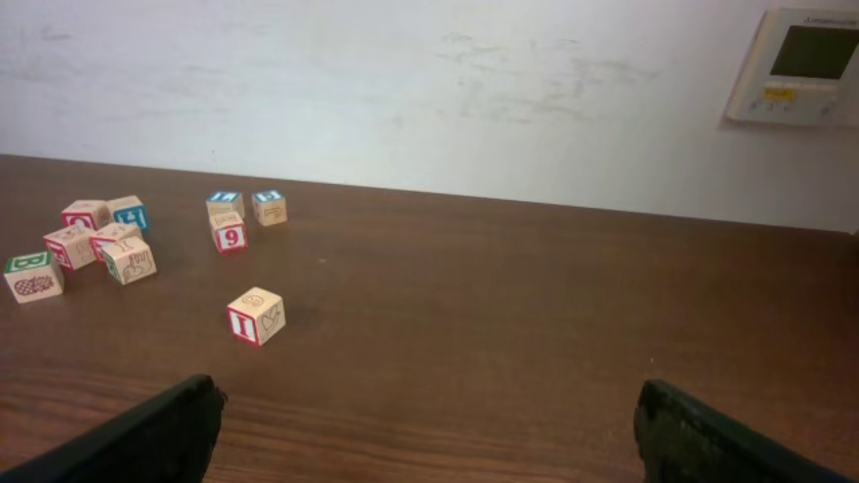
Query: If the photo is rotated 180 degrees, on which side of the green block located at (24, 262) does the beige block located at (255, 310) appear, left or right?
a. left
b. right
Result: a
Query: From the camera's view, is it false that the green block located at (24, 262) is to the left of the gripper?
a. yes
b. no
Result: b
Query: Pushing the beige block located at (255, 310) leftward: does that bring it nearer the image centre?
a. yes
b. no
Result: b
